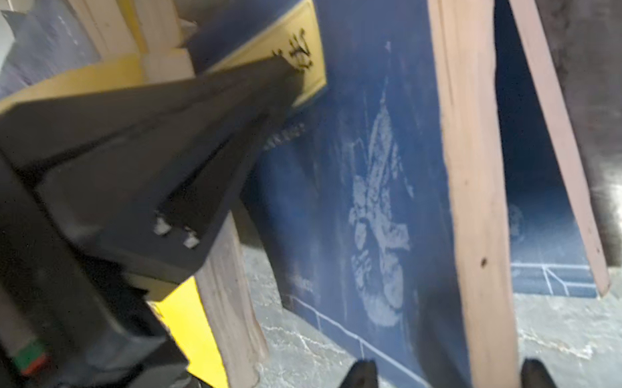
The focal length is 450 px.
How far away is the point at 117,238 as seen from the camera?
0.14 m

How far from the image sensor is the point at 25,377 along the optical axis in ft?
0.44

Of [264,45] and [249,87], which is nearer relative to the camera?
[249,87]

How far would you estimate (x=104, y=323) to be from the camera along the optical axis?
131mm

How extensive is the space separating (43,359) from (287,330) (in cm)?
19.9

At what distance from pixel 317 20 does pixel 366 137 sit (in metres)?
0.05

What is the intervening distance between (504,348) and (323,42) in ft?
0.34

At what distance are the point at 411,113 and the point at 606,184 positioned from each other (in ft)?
0.21

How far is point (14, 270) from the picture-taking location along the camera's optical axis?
5.45 inches

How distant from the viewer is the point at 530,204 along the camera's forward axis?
4.69 inches

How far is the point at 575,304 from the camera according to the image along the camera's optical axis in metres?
0.14

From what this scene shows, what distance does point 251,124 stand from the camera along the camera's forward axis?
0.18 metres

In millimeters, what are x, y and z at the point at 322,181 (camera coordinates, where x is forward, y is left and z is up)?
(167, -5, 4)

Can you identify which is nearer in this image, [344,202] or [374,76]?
[374,76]

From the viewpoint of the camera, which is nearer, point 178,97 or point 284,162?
point 178,97

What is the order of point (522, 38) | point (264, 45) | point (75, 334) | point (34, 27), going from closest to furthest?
1. point (522, 38)
2. point (75, 334)
3. point (264, 45)
4. point (34, 27)

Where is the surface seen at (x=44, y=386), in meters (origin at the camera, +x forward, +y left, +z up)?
(0.132, 0.057, -0.040)

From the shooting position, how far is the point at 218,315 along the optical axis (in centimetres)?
21.3

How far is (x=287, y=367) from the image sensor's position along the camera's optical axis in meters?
0.34

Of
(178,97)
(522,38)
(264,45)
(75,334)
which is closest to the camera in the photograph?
(522,38)

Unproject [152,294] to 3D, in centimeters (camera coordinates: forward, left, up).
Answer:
(17.5, 4.8, -2.9)

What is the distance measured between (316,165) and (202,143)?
3.8cm

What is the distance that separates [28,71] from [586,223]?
289 mm
